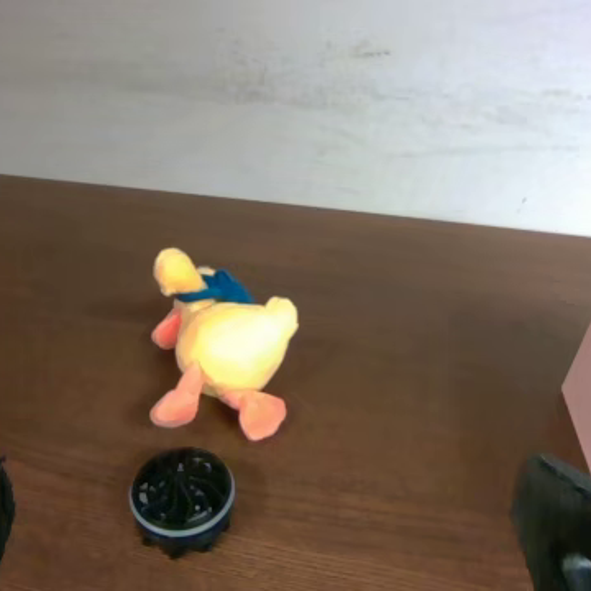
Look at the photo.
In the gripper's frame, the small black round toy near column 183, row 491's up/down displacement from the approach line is 12.8 centimetres down.
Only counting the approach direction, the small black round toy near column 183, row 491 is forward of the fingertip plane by 12.1 centimetres.
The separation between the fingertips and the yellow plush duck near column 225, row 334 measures 22.9 centimetres.
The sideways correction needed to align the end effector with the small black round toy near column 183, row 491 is 4.0 centimetres to the left.
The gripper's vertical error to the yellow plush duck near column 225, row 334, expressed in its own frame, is 9.0 centimetres down.
